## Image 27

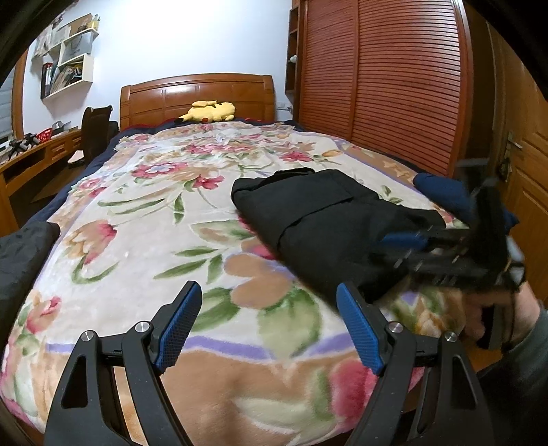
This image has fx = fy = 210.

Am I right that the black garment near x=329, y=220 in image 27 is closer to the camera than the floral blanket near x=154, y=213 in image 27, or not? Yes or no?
Yes.
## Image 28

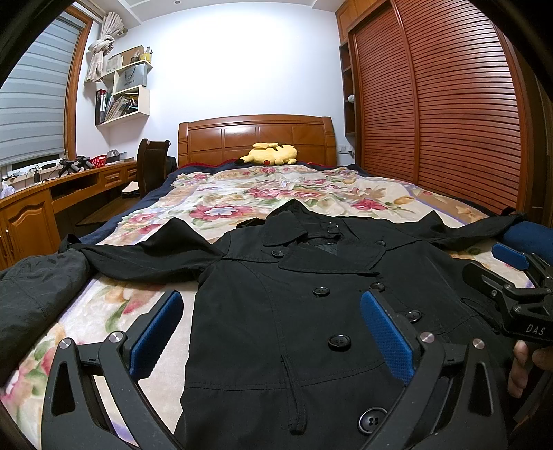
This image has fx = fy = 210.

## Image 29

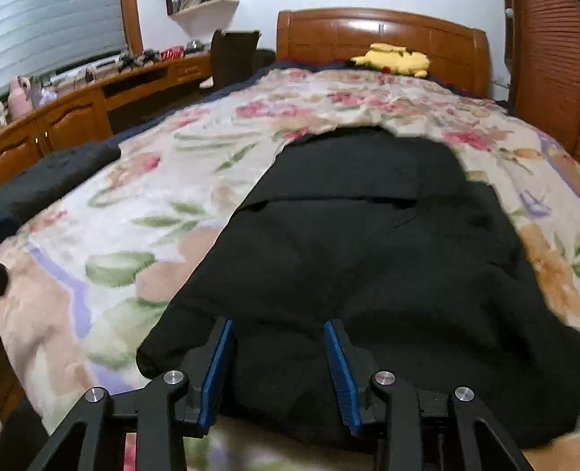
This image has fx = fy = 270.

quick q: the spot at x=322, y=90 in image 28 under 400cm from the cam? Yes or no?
Yes.
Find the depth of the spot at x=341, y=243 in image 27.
It's about 22.8cm away.
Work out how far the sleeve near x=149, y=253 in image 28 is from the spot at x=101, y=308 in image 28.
My estimate is 15.1cm.
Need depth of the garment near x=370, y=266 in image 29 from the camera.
Close to 13.3cm.
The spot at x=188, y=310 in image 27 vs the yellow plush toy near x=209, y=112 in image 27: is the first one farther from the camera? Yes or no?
No.
